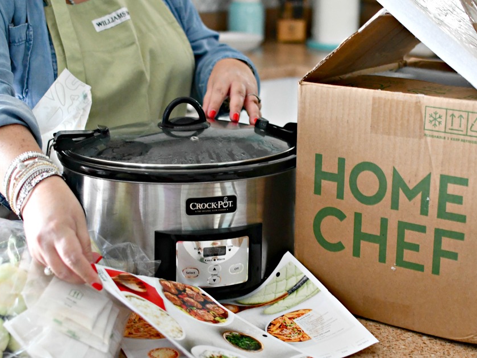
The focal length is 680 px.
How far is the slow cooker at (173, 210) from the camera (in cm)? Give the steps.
Endpoints: (49, 150), (296, 150)
Actual size ≈ 30.8 cm
Size in pixels = 296 - 49 = 247 px
Depth = focal length × actual size / size in pixels = 680 × 30.8 / 247 = 84.8 cm
